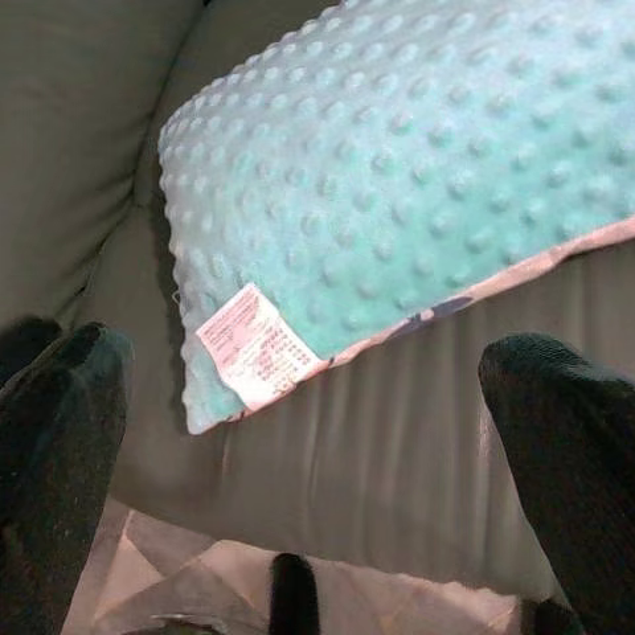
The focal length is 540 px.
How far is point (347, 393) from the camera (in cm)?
32.0
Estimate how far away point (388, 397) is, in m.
0.310
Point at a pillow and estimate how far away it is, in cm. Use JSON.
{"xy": [410, 158], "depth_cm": 24.4}
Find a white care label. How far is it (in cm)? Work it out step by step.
Location: (259, 356)
Edge pixels: (219, 310), (289, 389)
Apparent span = √((289 - 219)² + (389 - 310)²) = 106 px
True span ≈ 5.6 cm
Distance = focal length × true span / apparent span = 540 × 5.6 / 106 = 28.5 cm
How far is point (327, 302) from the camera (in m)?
0.260
